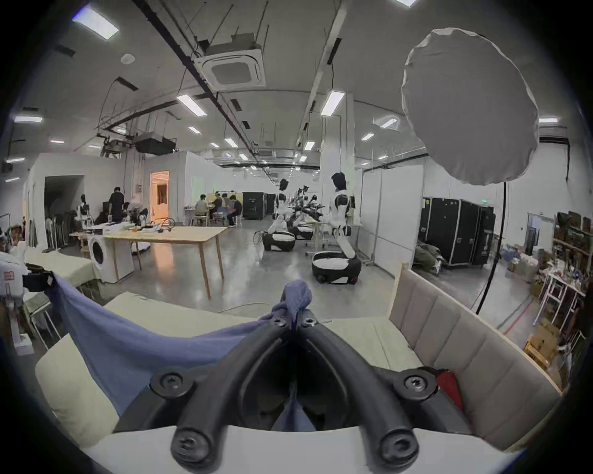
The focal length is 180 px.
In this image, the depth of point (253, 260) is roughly 3.2 m.
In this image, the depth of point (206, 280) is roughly 1.7 m.
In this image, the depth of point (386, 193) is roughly 2.7 m.
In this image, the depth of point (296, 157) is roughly 7.6 m.
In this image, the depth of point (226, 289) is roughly 2.1 m.
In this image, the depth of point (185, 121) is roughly 5.7 m.
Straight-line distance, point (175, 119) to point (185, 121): 0.5 m.
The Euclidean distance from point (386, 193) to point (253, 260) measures 2.7 m.
